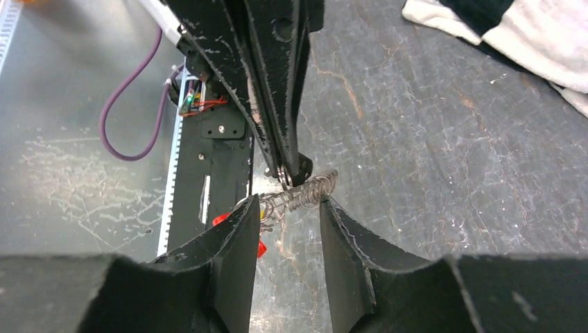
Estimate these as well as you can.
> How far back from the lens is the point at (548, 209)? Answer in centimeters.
41.2 cm, roughly.
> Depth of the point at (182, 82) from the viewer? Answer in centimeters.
Estimated at 50.5 cm.
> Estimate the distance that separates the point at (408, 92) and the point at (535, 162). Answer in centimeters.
20.8 cm or so.
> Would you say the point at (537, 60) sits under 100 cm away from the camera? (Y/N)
Y
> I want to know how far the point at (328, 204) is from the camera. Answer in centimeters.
12.9 cm from the camera.
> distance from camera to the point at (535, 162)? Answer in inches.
Estimated at 17.0 in.
